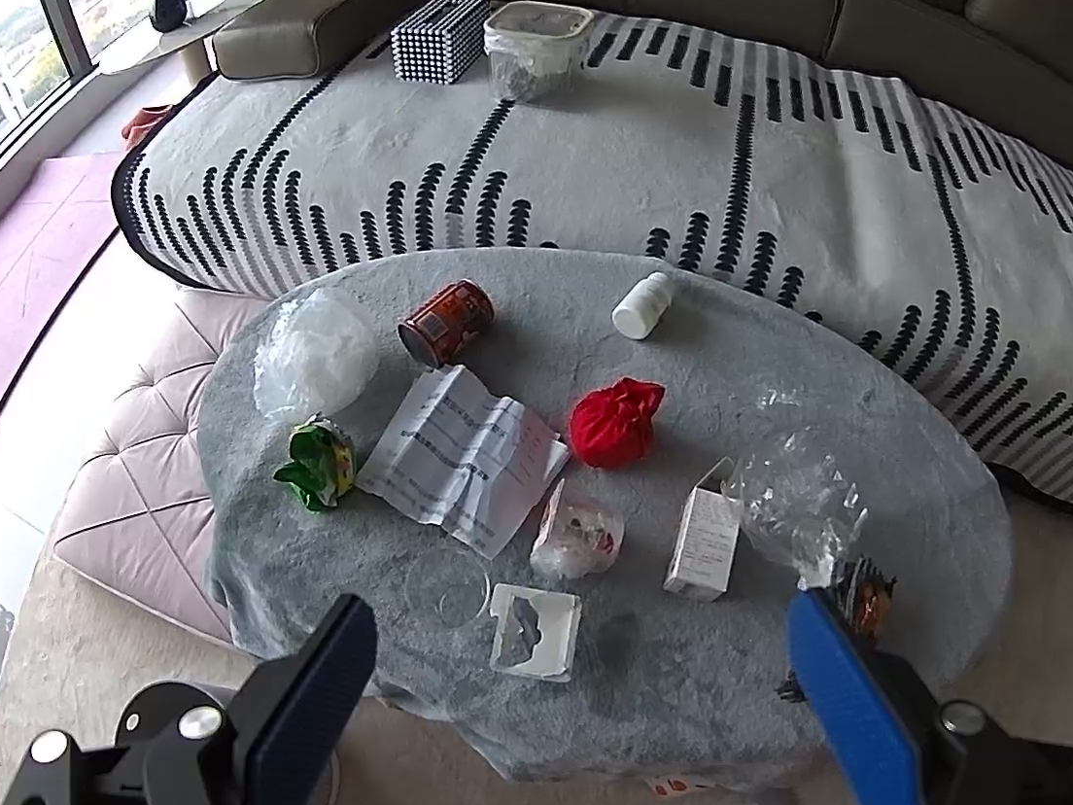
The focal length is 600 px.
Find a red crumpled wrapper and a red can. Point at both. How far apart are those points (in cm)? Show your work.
Red crumpled wrapper: pixel (614, 422), depth: about 54.7 cm
Red can: pixel (447, 323), depth: about 59.5 cm
Gap across the image: about 19.8 cm
Depth gap = 59.5 - 54.7 = 4.8 cm
Distance = sqrt(gap across the image^2 + depth gap^2) = sqrt(19.8^2 + 4.8^2) = 20.4 cm
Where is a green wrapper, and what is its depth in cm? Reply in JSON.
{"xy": [316, 466], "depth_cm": 50.3}
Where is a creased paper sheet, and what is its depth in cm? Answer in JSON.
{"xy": [467, 459], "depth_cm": 57.3}
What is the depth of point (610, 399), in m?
0.560
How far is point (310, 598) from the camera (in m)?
0.504
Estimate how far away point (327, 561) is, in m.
0.519
